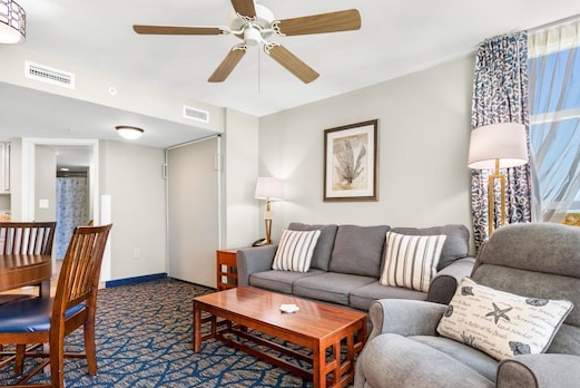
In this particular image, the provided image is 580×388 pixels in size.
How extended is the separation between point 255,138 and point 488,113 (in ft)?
9.48

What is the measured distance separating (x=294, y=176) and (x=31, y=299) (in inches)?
110

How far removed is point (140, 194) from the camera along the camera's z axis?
487 centimetres

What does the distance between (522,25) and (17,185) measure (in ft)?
18.8

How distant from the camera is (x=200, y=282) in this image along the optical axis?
4.47 m

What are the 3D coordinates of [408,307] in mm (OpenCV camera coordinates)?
(611, 586, 1558)

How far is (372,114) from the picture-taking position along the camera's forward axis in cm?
334

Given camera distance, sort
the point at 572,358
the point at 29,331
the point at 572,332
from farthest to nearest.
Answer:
the point at 29,331, the point at 572,332, the point at 572,358

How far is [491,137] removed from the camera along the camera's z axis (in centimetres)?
206

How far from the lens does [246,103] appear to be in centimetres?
395

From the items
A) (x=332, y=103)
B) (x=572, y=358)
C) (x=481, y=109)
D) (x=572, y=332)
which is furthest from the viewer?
(x=332, y=103)

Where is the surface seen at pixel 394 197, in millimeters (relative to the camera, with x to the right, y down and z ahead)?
(1065, 45, 3122)

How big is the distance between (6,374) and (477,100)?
397cm

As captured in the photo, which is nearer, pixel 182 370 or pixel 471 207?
pixel 182 370

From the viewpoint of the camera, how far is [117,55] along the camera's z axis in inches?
111

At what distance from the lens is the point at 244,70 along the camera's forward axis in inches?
120

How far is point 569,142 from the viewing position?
220 centimetres

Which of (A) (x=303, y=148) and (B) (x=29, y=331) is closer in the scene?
(B) (x=29, y=331)

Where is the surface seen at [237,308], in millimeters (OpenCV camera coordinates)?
(-362, 799, 2141)

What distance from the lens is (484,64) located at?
99.5 inches

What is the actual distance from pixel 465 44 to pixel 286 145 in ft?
7.37

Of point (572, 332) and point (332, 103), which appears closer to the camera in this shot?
point (572, 332)

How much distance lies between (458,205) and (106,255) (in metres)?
4.49
